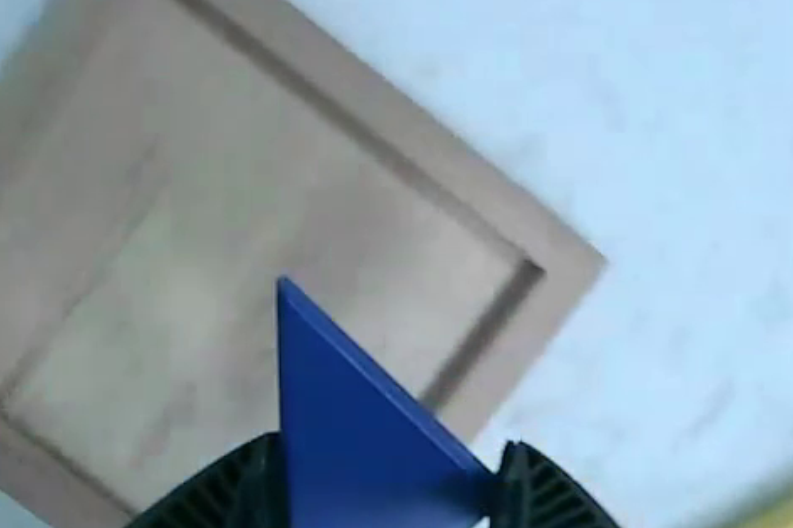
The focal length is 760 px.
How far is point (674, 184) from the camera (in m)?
0.163
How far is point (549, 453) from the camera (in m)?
0.172
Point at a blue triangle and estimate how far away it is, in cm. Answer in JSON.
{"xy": [386, 490], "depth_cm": 11.6}
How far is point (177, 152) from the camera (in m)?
0.161
